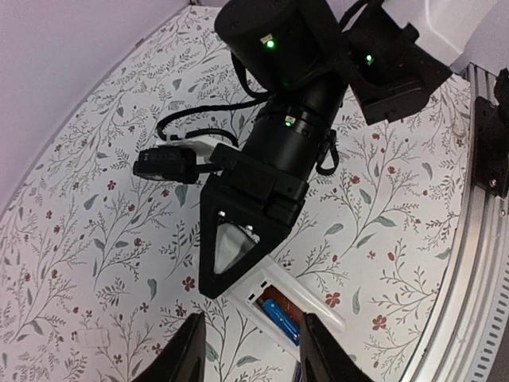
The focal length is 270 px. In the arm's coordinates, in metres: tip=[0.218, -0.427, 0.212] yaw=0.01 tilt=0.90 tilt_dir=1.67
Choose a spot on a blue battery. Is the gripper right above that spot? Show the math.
Blue battery: pixel (271, 308)
Spot straight below the gripper: (269, 320)
Error right in the picture ≈ 0.001 m
Error up in the picture ≈ 0.009 m
Picture right, in the arm's axes = (cos(yaw), sin(yaw)) = (cos(0.01), sin(0.01)) = (1.000, 0.010)
Picture up, in the arm's axes = (-sin(yaw), cos(yaw)) = (-0.010, 1.000)
Move = error right × picture right + error up × picture up = 0.001 × (1.000, 0.010) + 0.009 × (-0.010, 1.000) = (0.001, 0.009) m
Target = tip + move = (0.218, -0.427) + (0.001, 0.009) = (0.219, -0.418) m
Length of the move = √(0.001² + 0.009²) = 0.009 m
Lined up (within 0.02 m)? 0.009 < 0.02, so yes
